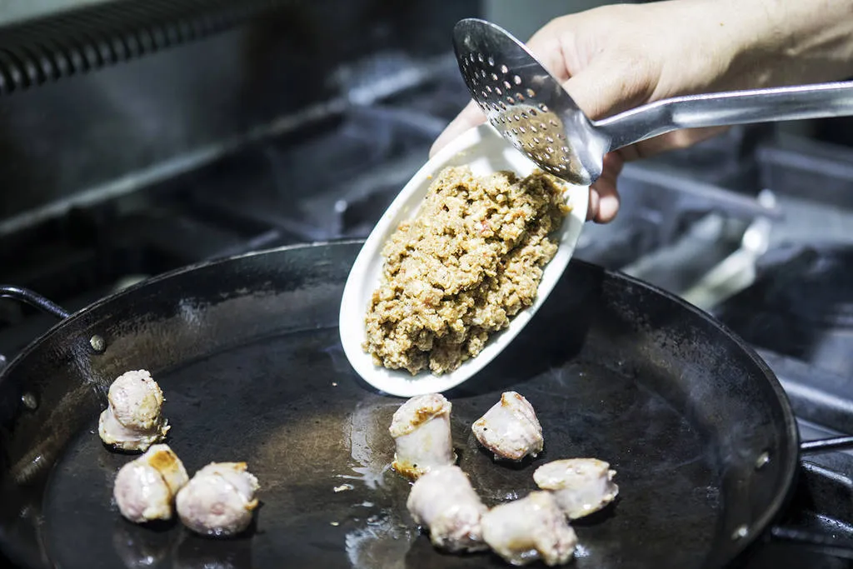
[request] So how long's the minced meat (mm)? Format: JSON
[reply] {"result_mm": 139}
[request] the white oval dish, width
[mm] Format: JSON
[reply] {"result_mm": 102}
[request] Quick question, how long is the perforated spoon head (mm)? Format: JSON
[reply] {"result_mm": 110}
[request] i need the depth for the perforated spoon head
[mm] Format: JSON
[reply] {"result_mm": 718}
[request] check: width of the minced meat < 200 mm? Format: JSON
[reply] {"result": true}
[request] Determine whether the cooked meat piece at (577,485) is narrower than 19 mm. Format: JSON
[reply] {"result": false}
